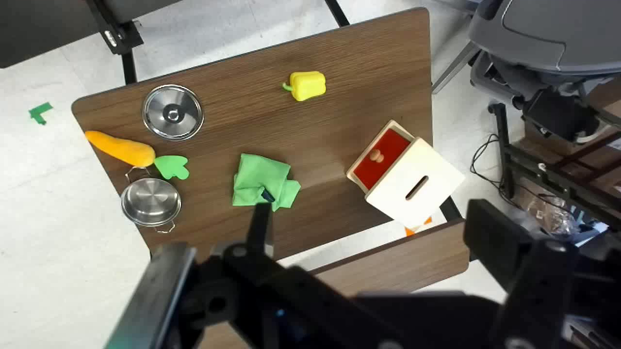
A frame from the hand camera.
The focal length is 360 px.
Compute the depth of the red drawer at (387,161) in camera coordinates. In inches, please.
The red drawer at (387,161) sits about 26.1 inches away.
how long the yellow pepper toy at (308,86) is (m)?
Maybe 0.073 metres.
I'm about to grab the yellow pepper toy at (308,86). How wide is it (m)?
0.047 metres
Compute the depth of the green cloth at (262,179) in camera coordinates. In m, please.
Close to 0.644 metres.
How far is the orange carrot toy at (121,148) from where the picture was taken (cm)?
Roughly 57.3 centimetres from the viewpoint.
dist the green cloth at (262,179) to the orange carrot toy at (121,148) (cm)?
~23.3 centimetres
